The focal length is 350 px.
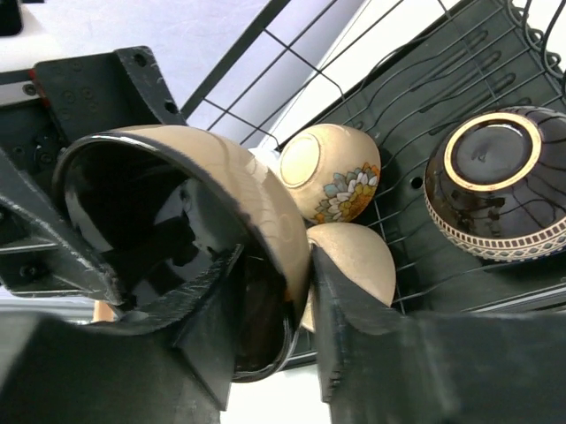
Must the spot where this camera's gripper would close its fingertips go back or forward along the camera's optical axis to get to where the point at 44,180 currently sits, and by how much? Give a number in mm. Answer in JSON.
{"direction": "forward", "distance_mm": 29}

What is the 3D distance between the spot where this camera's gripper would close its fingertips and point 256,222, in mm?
37

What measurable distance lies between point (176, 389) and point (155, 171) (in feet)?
0.389

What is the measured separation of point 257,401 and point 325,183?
34.2 centimetres

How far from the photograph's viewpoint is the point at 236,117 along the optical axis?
1.682 ft

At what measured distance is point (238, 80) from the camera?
0.512 meters

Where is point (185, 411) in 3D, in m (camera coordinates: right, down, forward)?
(-0.023, 0.045, 0.077)

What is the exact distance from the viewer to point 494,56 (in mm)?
323

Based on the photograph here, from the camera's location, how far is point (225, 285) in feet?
0.360

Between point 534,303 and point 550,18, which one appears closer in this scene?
point 534,303

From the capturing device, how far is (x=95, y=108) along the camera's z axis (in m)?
0.192

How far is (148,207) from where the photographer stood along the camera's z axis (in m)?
0.176

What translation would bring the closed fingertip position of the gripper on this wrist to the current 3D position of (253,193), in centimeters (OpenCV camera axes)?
(-0.8, -2.4, -2.7)

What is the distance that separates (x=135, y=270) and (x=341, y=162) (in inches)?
8.75

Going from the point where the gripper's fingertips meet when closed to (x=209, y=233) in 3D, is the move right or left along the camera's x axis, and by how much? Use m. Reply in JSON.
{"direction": "left", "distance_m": 0.034}

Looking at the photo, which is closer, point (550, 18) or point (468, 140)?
point (468, 140)

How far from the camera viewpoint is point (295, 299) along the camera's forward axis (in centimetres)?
12.4

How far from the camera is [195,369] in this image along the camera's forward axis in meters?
0.078

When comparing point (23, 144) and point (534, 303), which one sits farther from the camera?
point (534, 303)

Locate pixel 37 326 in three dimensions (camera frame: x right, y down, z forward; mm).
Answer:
(-26, 12, 35)

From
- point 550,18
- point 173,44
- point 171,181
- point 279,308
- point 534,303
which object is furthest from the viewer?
point 173,44

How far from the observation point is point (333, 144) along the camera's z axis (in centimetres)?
34.2

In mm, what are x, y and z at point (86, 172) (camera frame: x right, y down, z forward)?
(-86, -16, 146)

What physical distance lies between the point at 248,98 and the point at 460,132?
37.8cm

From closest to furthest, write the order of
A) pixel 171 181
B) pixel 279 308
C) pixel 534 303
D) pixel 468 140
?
1. pixel 279 308
2. pixel 171 181
3. pixel 468 140
4. pixel 534 303

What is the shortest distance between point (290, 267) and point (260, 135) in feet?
1.472

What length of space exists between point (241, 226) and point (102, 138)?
6.1cm
